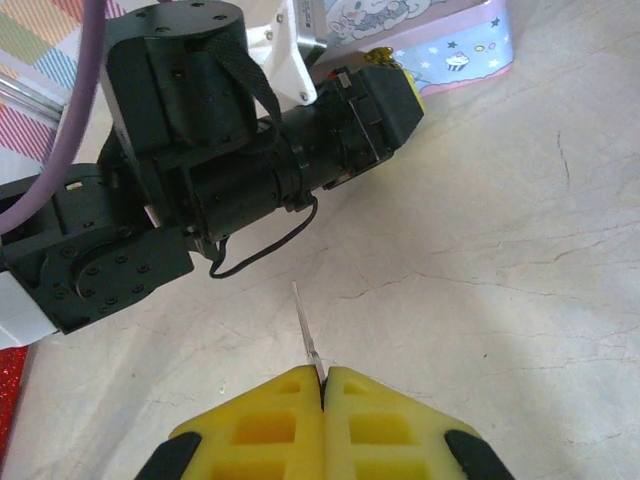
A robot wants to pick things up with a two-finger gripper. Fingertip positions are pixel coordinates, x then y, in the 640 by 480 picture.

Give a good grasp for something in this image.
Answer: [[264, 242], [270, 268]]

